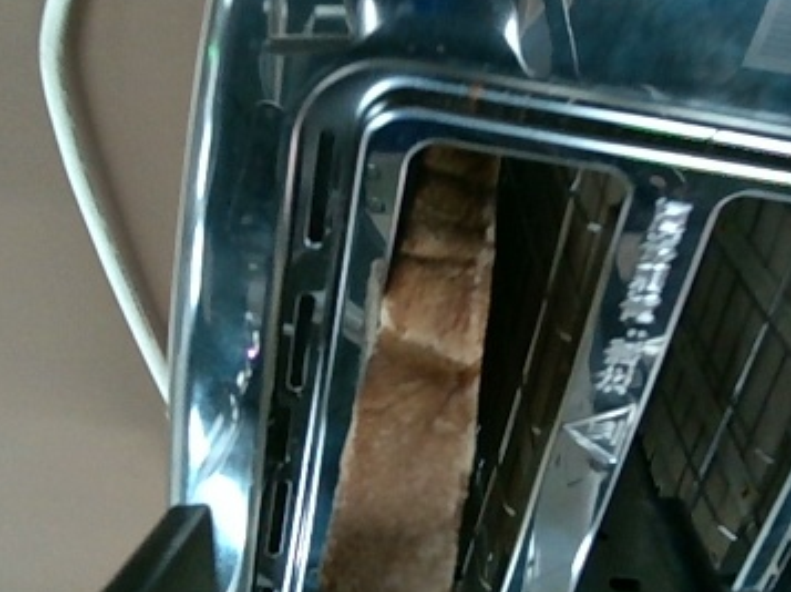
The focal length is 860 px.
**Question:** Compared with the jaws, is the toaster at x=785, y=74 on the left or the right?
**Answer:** Right

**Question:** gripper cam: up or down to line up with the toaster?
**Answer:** Up

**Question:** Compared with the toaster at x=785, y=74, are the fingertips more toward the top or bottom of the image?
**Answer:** Bottom

